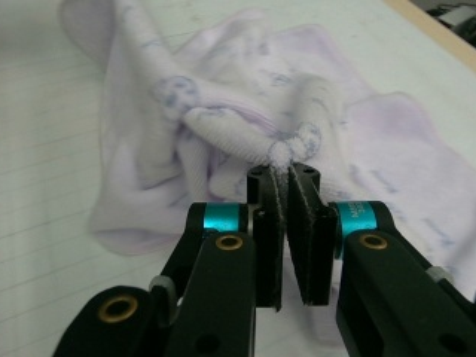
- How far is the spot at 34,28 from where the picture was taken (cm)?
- Looks like 37.2 cm.
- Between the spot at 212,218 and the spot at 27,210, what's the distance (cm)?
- Best guess: 21.5 cm.
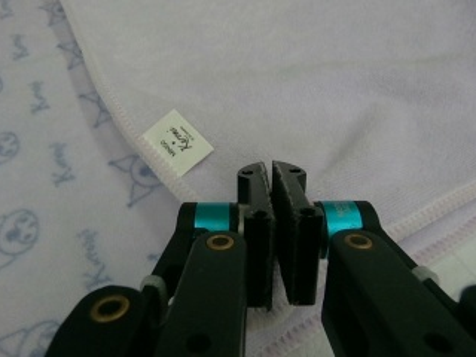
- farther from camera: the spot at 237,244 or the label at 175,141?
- My answer is the label at 175,141.
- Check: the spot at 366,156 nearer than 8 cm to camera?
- nope
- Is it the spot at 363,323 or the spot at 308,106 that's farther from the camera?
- The spot at 308,106 is the farther one.
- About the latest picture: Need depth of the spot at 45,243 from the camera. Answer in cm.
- Its depth is about 13.7 cm.
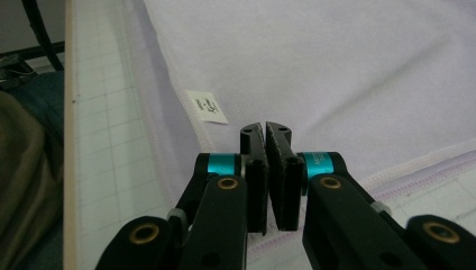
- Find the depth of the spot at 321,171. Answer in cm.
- 8.0 cm from the camera.
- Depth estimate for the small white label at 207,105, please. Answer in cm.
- Roughly 19.5 cm from the viewpoint.
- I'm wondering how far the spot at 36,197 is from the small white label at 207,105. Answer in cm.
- About 20.1 cm, straight-line.
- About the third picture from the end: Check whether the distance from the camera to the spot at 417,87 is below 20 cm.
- nope
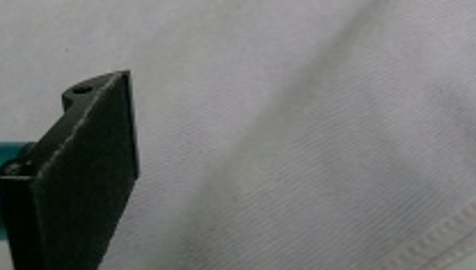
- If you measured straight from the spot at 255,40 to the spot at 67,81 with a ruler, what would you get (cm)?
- That's roughly 6.3 cm.
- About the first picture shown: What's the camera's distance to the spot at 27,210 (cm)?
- Roughly 24.0 cm.
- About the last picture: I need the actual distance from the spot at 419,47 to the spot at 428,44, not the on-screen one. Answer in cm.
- They're about 0.3 cm apart.
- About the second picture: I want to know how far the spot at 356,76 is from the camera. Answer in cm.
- Maybe 17.5 cm.
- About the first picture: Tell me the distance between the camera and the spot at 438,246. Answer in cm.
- It's roughly 23.4 cm from the lens.
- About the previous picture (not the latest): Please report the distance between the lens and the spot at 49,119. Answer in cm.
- Its depth is about 31.3 cm.
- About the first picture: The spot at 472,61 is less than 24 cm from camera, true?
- nope
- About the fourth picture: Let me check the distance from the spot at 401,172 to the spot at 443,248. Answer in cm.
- Close to 2.2 cm.
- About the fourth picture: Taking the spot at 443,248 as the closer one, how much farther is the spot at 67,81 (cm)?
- 3.6 cm behind.
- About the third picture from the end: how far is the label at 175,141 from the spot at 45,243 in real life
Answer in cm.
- Looks like 7.3 cm.
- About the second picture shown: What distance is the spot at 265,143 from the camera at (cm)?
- Maybe 15.8 cm.
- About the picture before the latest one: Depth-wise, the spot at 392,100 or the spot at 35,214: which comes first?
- Pretty sure it's the spot at 392,100.
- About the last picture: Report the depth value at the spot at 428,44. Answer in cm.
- It's roughly 15.5 cm from the lens.
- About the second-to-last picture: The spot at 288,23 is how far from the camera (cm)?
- I'd say 26.6 cm.
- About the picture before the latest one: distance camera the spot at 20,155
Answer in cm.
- The depth is 25.1 cm.
